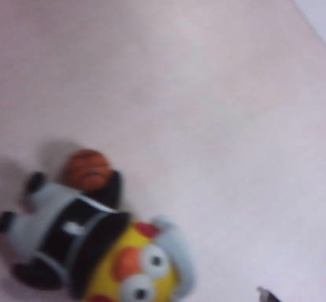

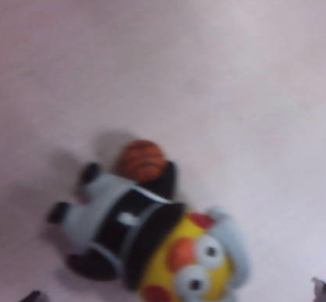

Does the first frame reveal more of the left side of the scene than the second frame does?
No

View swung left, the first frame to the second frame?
Yes

